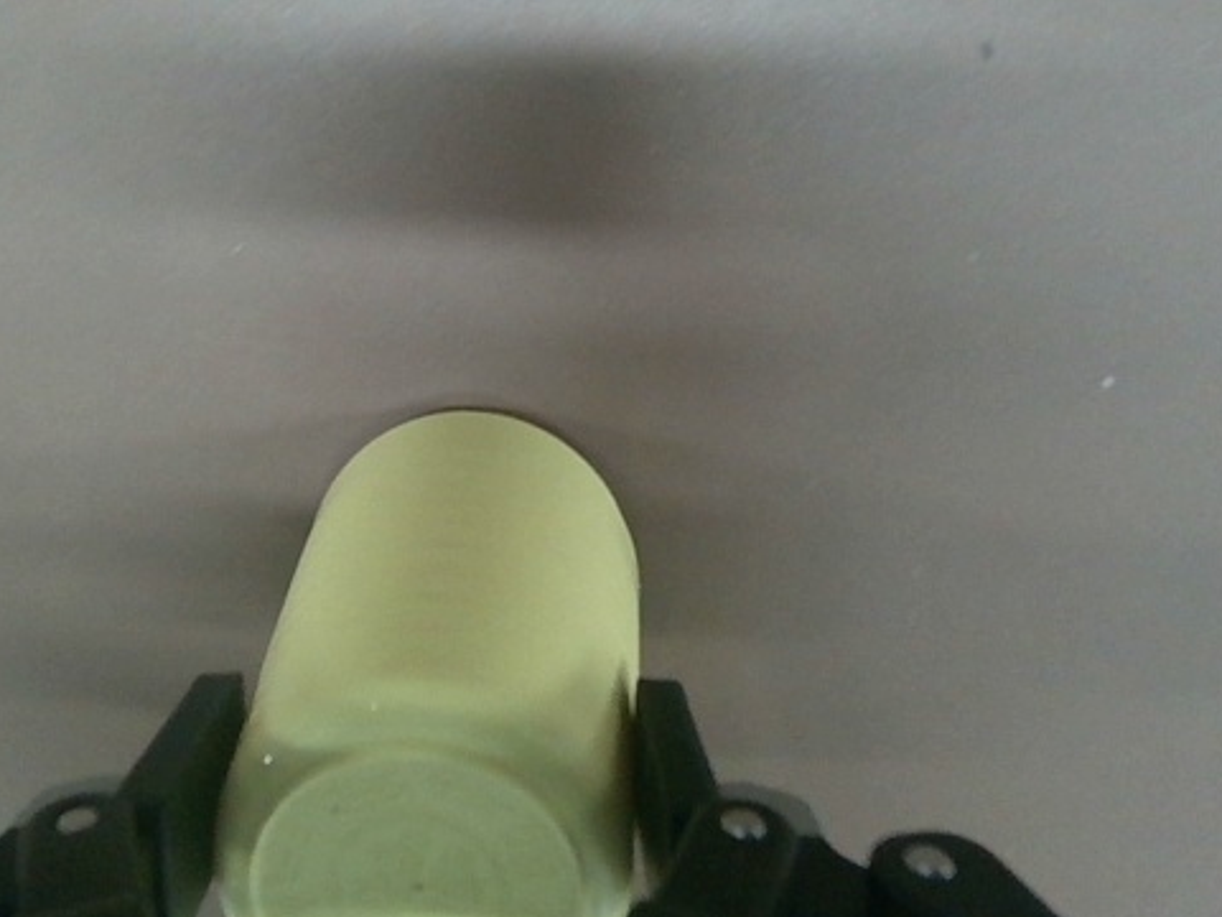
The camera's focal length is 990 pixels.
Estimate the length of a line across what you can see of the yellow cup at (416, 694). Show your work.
Real span ≈ 5.3 cm
Edge pixels: (257, 689), (629, 701)
Span in pixels = √((629 - 257)² + (701 - 689)²) = 372 px
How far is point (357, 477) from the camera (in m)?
0.190
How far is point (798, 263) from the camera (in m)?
0.189
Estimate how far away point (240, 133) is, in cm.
18.7
